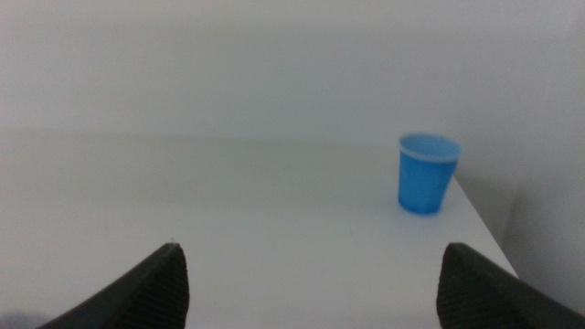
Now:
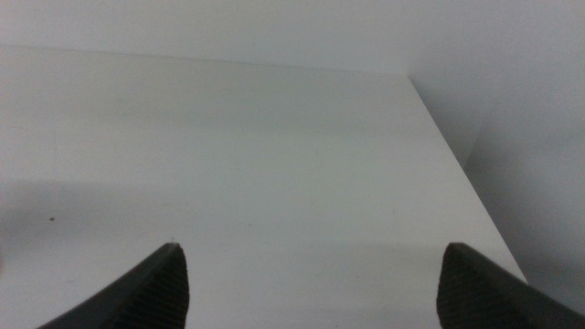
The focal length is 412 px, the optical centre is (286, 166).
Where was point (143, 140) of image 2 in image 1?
[188, 238]
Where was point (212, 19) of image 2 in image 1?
[250, 123]
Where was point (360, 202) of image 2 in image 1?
[400, 297]
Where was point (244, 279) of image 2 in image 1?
out of view
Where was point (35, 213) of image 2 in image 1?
hidden
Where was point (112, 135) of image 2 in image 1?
[159, 235]
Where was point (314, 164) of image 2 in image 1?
[351, 258]
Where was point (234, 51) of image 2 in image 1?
[270, 150]
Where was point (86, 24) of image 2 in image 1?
[139, 133]
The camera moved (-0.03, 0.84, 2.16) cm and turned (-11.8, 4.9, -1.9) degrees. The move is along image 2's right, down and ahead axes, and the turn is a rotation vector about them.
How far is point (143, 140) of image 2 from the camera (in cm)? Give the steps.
In image 1: (188, 238)
Lens distortion: small
With the camera's turn undone = (188, 238) rotated by (11.8, -4.9, 1.9) degrees = (150, 149)
Disparity in y = 149 - 140 = 9 px, too small to triangulate
Depth by eye ≈ 42.5 cm
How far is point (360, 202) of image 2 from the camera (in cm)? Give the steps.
In image 1: (400, 297)
Lens distortion: small
With the camera's turn undone = (400, 297) rotated by (11.8, -4.9, 1.9) degrees = (356, 209)
Disparity in y = 209 - 202 = 7 px, too small to triangulate
Depth by eye ≈ 37.3 cm
